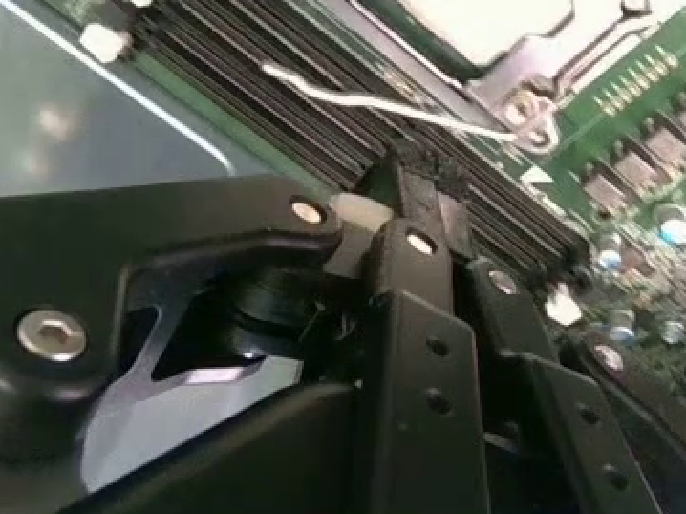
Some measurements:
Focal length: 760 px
the camera and pixel (606, 216) more than 10 centimeters apart? -> yes
Between pixel (113, 352) and pixel (436, 333), how far is it (centimetres)? -> 4.0
How far is it from pixel (377, 213) over to pixel (606, 428) (centimetres)? -> 5.5
Estimate depth: pixel (377, 213). Answer in centimetres. -> 13.1
Give me the depth of pixel (264, 257). Answer in centimetres. -> 10.2
Which of pixel (113, 352) and pixel (436, 333) is the camera farther from? -> pixel (436, 333)
Quick sanity check: pixel (606, 428) more than 4.7 centimeters out from the camera? -> yes
is the camera less than 3 centimeters away from pixel (81, 321) -> no
